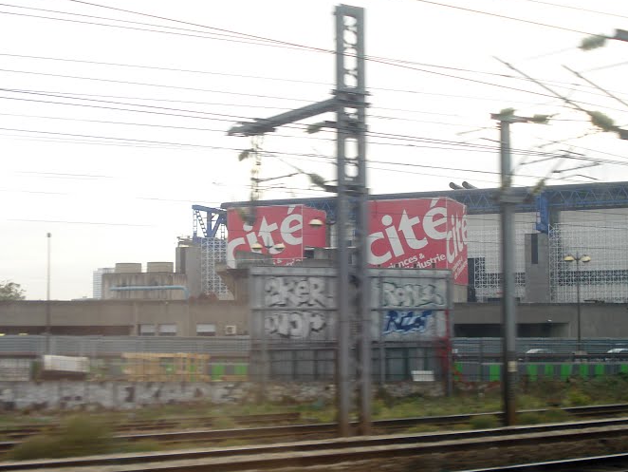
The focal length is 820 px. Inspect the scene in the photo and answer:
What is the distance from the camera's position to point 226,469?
13511mm

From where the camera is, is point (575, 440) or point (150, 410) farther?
point (150, 410)

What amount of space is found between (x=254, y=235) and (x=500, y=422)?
4392cm

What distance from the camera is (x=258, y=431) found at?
19.1 m

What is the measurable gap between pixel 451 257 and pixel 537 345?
35.1 ft

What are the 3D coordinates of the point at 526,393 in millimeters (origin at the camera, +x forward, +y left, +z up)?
(31791, -8363, -6185)

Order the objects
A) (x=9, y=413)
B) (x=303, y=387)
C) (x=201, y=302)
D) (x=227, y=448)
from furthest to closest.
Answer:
(x=201, y=302)
(x=303, y=387)
(x=9, y=413)
(x=227, y=448)

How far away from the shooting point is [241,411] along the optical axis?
84.2ft

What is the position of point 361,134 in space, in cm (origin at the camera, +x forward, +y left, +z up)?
(1899, -111, 234)

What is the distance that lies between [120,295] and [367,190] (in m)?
60.3

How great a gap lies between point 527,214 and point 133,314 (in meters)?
32.9

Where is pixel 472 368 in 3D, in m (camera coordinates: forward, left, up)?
(37.04, -7.24, -6.01)

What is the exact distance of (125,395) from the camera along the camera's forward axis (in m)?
26.9

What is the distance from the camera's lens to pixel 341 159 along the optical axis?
18910 mm

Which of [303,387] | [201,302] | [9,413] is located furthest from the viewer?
[201,302]

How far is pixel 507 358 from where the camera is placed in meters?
20.1

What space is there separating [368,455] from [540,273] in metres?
51.9

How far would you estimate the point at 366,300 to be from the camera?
758 inches

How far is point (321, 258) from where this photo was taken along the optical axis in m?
41.3

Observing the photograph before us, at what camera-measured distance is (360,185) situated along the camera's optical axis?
62.7ft

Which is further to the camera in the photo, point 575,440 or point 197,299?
point 197,299

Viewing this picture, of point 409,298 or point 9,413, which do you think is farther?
point 409,298

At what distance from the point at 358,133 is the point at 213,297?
40.7 m
